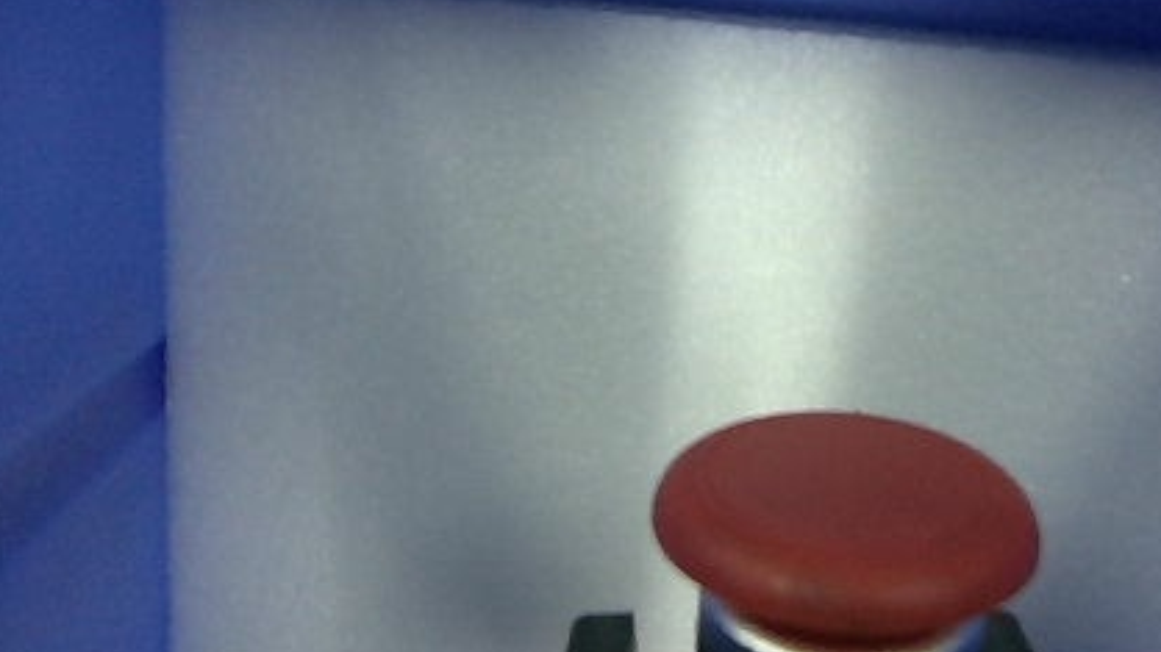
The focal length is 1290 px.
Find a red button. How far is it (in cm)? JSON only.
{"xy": [848, 531], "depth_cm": 13.5}
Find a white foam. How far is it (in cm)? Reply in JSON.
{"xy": [504, 248], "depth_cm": 18.2}
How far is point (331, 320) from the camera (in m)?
0.184
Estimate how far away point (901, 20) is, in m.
0.176
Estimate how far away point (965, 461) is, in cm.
14.6
